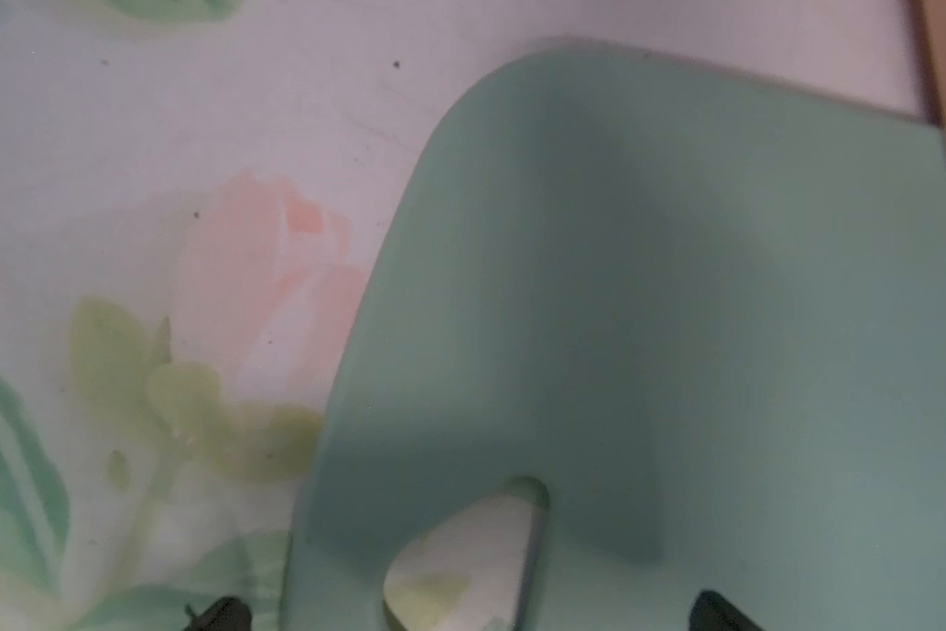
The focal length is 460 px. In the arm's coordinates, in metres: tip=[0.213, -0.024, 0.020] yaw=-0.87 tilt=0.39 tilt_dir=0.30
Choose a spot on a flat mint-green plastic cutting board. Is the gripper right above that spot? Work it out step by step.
Flat mint-green plastic cutting board: pixel (747, 366)
Where the gripper would land: (465, 557)
Gap right in the image ≈ 0.069 m
Gap up in the image ≈ 0.040 m
Image right, in the arm's axes = (cos(yaw), sin(yaw)) = (cos(-0.87), sin(-0.87)) = (0.645, -0.764)
Image up, in the arm's axes = (-sin(yaw), cos(yaw)) = (0.764, 0.645)
Move = gap right × image right + gap up × image up = 0.069 × (0.645, -0.764) + 0.040 × (0.764, 0.645) = (0.075, -0.027) m
Goal = tip + move = (0.213, -0.024) + (0.075, -0.027) = (0.288, -0.051) m
Distance to move = √(0.075² + (-0.027)²) = 0.080 m
Lined up (within 0.02 m)? 0.080 ≥ 0.02, so no
